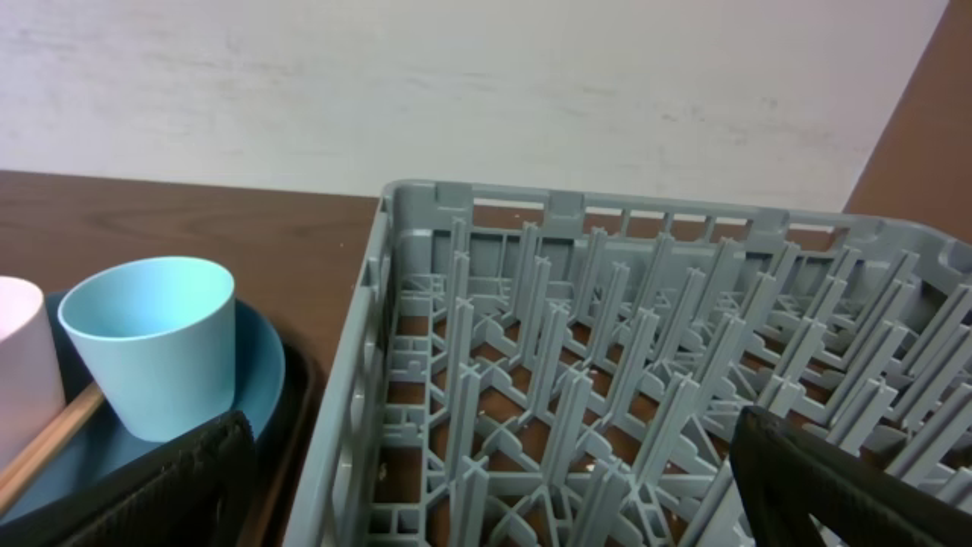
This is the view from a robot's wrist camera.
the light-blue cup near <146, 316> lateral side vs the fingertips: Left
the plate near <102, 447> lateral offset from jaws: Left 8.1 inches
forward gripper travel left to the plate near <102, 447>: 5.0 inches
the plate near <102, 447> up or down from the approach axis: Down
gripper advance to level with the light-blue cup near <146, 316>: 6.6 inches
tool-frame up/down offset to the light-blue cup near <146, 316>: Down 2.7 inches
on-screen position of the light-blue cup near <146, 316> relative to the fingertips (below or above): Above
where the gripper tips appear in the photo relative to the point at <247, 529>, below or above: Above
